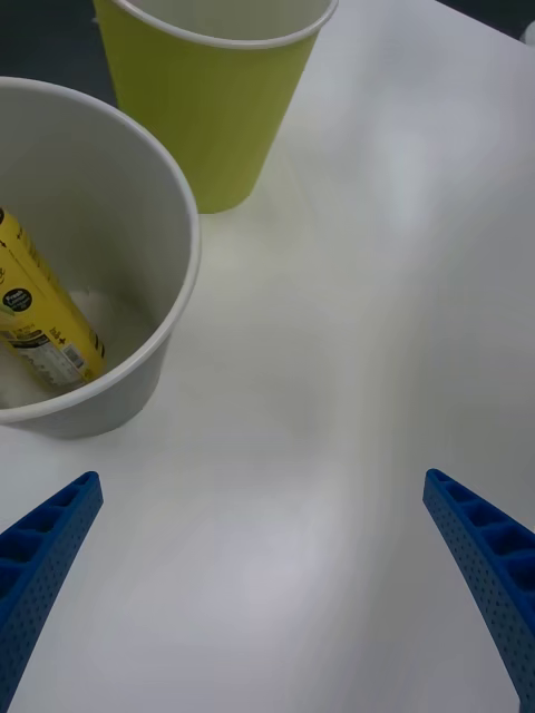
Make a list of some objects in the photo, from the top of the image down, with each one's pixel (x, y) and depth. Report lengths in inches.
1. yellow-green cup: [215, 81]; 13.3 in
2. white cup: [112, 213]; 13.6 in
3. yellow carton: [40, 323]; 13.1 in

